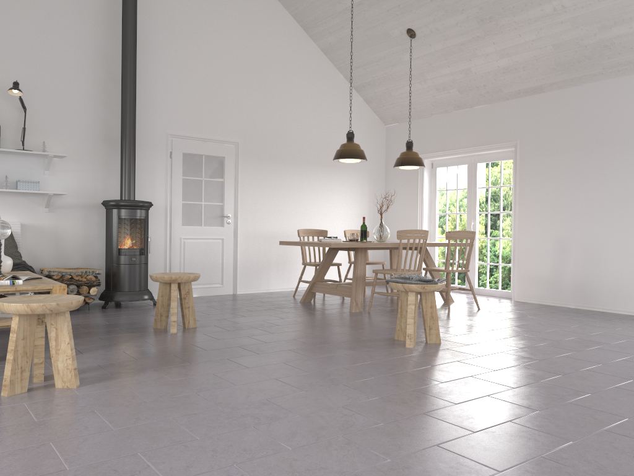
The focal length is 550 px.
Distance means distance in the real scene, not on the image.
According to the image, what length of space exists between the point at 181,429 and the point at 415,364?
1.75m

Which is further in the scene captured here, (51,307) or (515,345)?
(515,345)

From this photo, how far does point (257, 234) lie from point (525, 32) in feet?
13.8

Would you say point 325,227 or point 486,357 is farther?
point 325,227

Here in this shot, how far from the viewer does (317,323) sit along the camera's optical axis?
5.18 meters

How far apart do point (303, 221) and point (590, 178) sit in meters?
3.84

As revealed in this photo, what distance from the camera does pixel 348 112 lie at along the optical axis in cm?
863

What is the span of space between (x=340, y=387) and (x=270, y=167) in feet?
16.9

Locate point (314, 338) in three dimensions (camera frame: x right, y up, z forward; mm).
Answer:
(-22, -812, 4430)

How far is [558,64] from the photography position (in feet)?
21.0

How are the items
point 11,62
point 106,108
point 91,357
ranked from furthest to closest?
point 106,108, point 11,62, point 91,357

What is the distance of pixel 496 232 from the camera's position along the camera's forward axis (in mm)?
7657

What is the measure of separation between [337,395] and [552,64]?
5.26 m

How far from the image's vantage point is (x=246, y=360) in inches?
144

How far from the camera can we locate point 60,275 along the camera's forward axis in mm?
5600

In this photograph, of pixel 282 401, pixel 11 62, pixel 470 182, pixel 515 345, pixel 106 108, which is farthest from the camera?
pixel 470 182

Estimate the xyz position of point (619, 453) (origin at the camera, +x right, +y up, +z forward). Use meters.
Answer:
(1.20, -0.85, 2.17)

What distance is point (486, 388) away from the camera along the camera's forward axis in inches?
120

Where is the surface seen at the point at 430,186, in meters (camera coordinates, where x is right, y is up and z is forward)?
(1.78, 0.81, 8.59)

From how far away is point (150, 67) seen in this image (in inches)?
265

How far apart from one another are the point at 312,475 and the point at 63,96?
562cm

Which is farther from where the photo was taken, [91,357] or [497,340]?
[497,340]

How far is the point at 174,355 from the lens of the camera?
12.4ft
